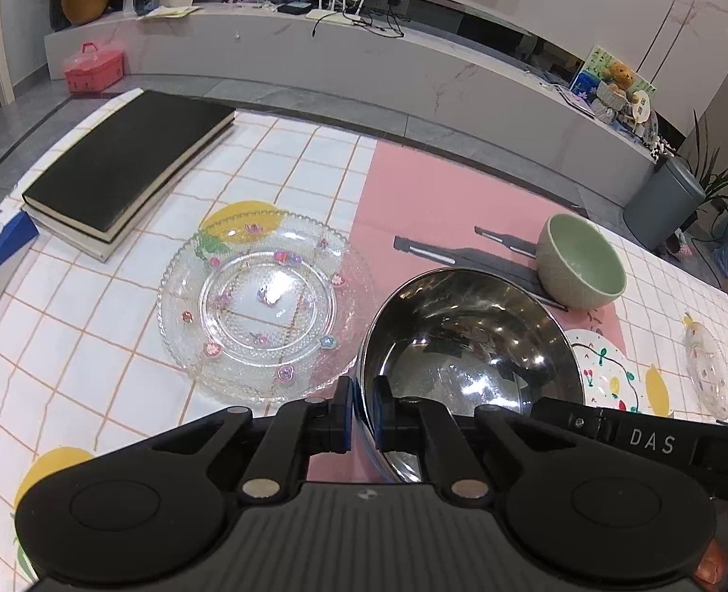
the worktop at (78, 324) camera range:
19.5 cm
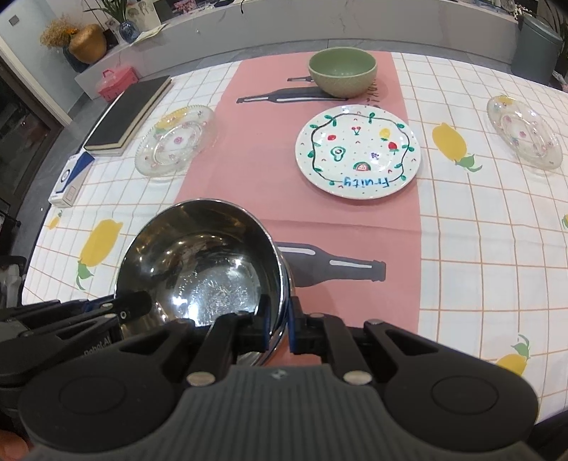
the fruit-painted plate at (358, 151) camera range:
29.0 cm
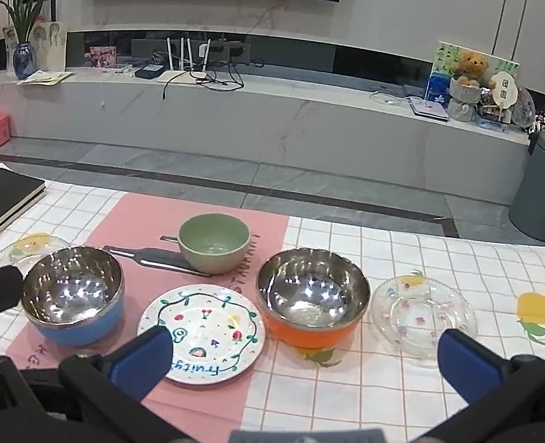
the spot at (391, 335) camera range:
46.0 cm
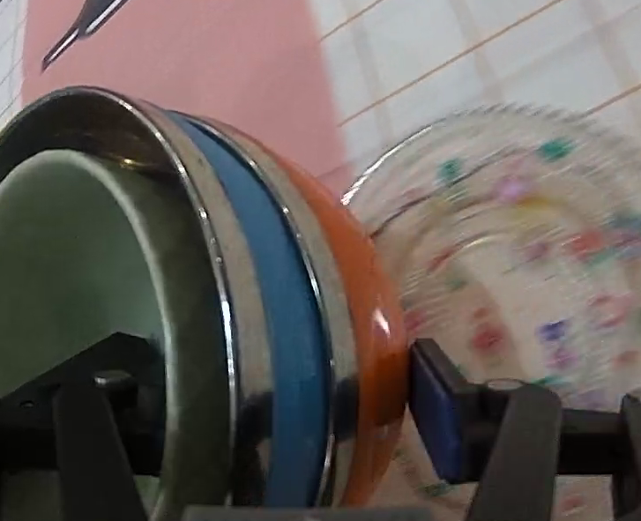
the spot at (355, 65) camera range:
26.1 cm
